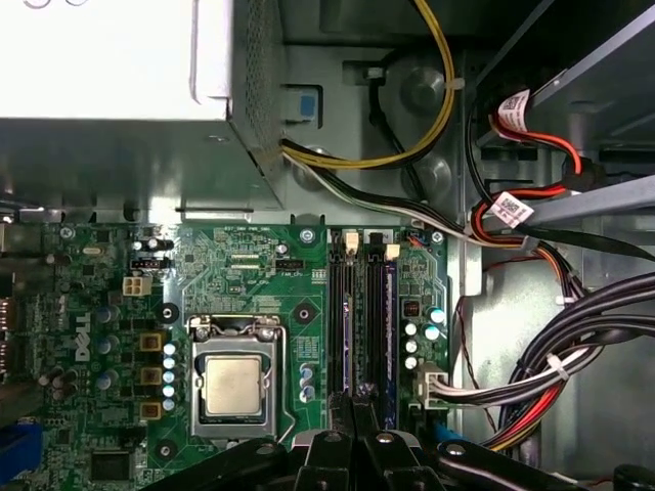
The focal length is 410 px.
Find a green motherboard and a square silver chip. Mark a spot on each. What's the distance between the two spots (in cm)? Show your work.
Green motherboard: pixel (156, 329), depth ≈ 22.2 cm
Square silver chip: pixel (232, 375), depth ≈ 21.7 cm
Difference across the image ≈ 4.9 cm
Depth difference = 22.2 - 21.7 = 0.5 cm
Total distance = √(difference across the image² + depth difference²) = √(4.9² + 0.5²) = 4.9 cm
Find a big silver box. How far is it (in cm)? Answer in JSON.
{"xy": [141, 101], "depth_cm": 8.4}
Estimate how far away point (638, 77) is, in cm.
14.2
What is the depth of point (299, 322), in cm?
22.4
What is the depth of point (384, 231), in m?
0.227
